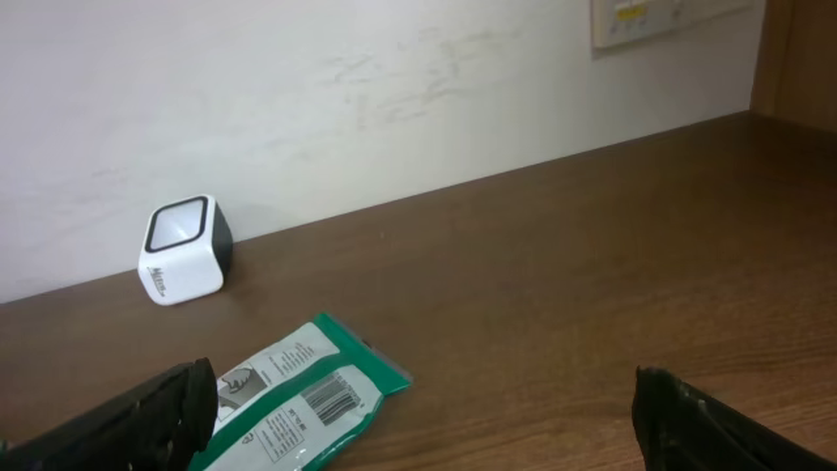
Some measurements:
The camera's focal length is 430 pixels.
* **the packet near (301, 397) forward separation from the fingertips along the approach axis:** 0.161 metres.
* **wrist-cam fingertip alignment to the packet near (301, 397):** Left 0.084 metres, down 0.167 metres.
